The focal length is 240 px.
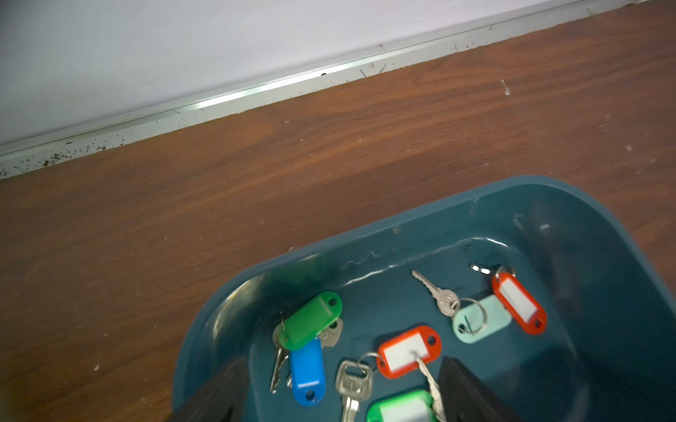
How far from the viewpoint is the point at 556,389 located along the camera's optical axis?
0.165m

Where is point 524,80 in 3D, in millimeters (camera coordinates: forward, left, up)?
(259, -202, 151)

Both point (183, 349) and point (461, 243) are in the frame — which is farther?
point (461, 243)

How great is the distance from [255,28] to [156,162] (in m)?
0.142

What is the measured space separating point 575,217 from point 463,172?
89 millimetres

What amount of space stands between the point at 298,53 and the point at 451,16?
0.170 metres

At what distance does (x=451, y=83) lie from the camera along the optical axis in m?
0.254

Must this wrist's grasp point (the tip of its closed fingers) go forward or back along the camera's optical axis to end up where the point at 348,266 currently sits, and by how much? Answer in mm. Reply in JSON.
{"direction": "forward", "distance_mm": 74}

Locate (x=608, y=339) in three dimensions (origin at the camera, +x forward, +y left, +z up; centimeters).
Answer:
(14.8, -16.9, -6.5)

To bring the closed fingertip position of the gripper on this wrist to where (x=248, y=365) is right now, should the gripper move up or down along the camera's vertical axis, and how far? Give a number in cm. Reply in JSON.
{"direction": "down", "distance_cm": 3.6}

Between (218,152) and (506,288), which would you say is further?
(218,152)

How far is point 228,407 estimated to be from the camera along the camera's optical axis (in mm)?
76

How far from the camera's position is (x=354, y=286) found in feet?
0.593

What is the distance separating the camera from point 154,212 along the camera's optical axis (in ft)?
0.651

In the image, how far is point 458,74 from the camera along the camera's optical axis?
25.8 cm

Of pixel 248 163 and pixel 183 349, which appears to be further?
pixel 248 163

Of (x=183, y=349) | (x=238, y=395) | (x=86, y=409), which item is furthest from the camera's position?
(x=86, y=409)

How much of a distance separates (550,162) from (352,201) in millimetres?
194

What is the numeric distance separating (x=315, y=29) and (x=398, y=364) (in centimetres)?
27.8

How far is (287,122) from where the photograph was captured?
0.232m

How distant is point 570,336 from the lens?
0.559ft

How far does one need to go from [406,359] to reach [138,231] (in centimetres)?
22.8

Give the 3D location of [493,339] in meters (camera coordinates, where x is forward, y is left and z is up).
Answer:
(0.173, -0.113, -0.076)

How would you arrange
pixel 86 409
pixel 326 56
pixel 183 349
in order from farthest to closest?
pixel 326 56, pixel 86 409, pixel 183 349

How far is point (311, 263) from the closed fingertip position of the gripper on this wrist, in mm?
52

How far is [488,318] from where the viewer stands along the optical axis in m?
0.174

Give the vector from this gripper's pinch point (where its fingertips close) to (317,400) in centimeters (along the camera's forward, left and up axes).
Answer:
(5.9, 1.4, -5.5)
